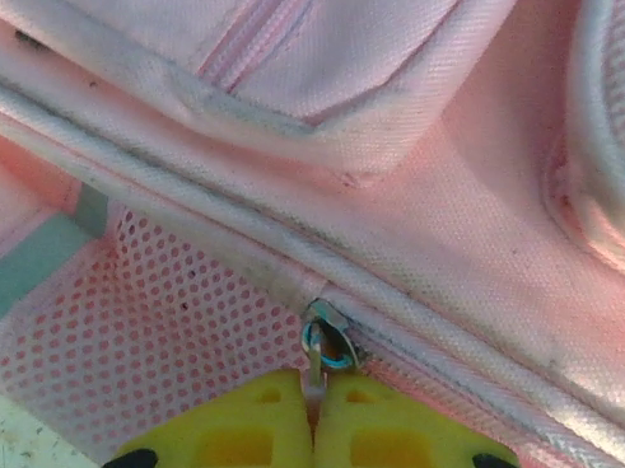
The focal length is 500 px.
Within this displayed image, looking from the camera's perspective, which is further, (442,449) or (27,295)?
(27,295)

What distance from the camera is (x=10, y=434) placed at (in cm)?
15.5

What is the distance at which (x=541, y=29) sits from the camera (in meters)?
0.094

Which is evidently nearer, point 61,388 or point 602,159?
point 602,159

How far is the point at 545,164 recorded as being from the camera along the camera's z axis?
91 millimetres

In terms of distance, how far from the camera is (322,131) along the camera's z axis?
8.0cm

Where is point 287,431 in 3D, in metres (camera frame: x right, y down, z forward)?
(-0.004, 0.027, 0.069)

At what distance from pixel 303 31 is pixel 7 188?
0.241ft

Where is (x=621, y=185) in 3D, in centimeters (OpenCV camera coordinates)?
(4.8, -0.8, 7.6)

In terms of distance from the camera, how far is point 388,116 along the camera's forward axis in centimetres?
8.0

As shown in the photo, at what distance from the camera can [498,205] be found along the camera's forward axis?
92 mm

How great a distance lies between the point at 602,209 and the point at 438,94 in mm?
33

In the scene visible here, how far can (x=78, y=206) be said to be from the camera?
11.1 cm

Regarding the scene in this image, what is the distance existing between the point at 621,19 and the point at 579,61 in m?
0.011

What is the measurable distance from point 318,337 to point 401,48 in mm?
51

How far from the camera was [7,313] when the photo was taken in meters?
0.097

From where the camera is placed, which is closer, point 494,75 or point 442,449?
point 442,449
